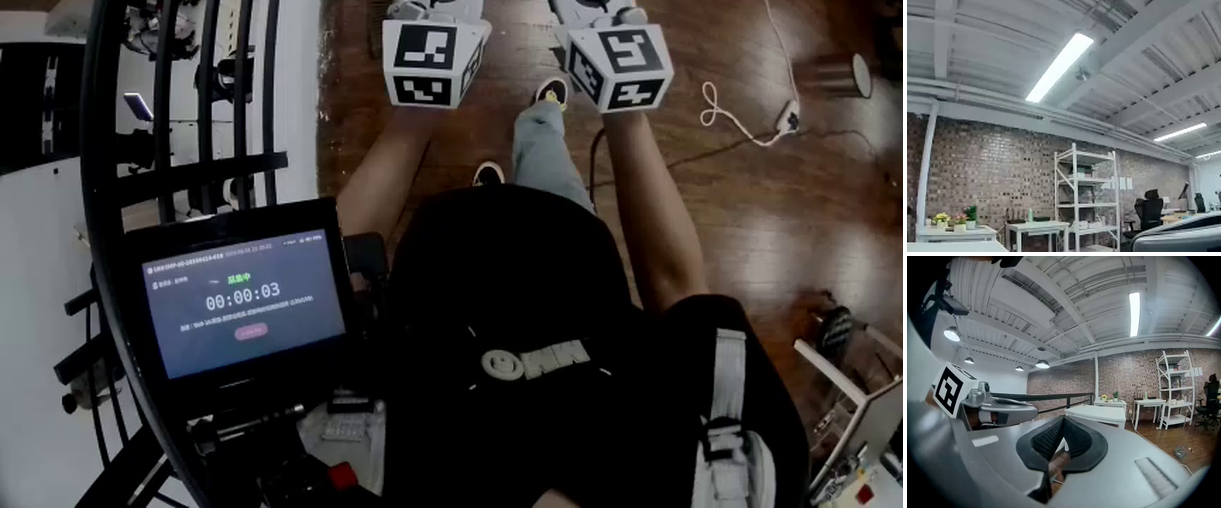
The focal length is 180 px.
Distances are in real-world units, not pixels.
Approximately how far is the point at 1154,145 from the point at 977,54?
4513 millimetres

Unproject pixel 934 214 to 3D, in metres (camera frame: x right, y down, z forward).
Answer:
(-1.713, 1.067, 1.832)

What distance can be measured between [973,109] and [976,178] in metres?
1.10

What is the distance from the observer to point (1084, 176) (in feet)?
8.77

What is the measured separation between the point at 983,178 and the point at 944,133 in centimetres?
88.1

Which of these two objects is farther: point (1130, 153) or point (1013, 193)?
point (1130, 153)

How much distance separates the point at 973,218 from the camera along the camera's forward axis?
1.58 metres

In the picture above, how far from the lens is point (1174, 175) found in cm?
546.1

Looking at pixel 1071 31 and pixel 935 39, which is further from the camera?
pixel 1071 31

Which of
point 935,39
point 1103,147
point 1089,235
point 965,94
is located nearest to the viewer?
point 935,39

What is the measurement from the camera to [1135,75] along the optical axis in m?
2.76

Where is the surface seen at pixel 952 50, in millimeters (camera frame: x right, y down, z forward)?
(-1362, -1021, 2070)

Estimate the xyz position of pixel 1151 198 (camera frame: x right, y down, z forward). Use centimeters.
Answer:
(155.4, 118.3, 282.4)

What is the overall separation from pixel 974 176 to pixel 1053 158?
53.96 inches

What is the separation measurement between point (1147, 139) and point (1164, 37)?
268.5cm

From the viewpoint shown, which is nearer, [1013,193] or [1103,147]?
[1013,193]

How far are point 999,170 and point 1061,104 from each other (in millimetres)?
1415

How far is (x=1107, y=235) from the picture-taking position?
3130mm

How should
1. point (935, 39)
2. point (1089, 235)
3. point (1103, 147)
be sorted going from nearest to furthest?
point (935, 39) < point (1089, 235) < point (1103, 147)

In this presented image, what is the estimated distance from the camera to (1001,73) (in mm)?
2590

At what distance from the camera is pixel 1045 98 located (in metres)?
3.05

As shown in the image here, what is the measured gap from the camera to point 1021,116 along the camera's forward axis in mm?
3134

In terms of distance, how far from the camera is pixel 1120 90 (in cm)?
312.7
